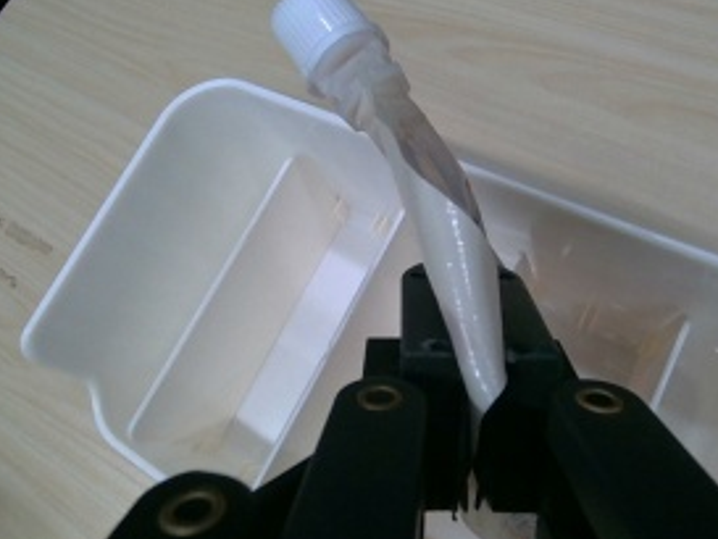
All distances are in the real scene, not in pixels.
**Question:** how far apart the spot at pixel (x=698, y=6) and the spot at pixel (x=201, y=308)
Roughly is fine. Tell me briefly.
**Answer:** Around 271 mm.

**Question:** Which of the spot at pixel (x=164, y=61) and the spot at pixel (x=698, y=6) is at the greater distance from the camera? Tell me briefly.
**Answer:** The spot at pixel (x=164, y=61), by depth.

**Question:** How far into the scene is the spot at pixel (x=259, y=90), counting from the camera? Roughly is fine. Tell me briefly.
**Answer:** About 207 mm from the camera.

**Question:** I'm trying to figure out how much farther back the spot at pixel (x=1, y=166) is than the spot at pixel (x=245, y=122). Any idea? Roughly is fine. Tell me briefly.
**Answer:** By about 140 mm.

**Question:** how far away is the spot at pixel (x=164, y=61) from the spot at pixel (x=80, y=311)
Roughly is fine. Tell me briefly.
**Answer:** 199 mm

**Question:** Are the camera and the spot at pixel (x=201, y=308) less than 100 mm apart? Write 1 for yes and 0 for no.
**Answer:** 0

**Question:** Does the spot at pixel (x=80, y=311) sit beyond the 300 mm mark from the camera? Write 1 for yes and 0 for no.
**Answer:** 0

